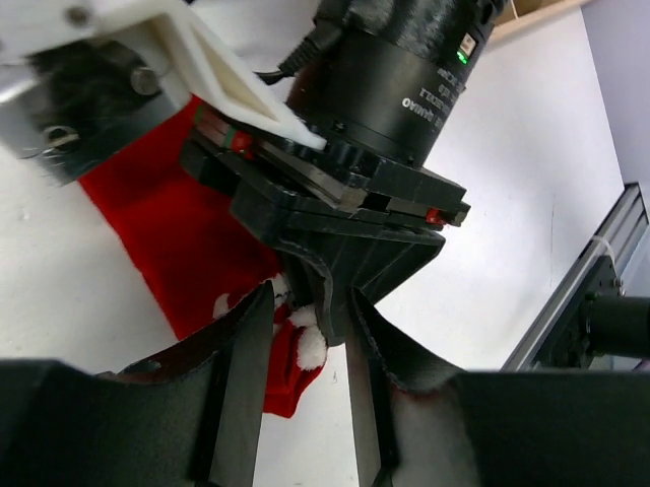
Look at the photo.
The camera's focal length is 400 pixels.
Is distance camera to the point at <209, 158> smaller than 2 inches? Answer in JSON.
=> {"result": false}
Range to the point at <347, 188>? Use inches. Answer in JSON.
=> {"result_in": 4.0}
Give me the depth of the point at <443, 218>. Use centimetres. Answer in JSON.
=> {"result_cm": 16.2}
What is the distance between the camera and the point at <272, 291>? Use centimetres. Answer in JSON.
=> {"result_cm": 14.4}
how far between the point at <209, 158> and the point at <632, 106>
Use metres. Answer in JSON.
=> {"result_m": 0.640}
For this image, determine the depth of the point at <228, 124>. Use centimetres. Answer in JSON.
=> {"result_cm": 12.0}
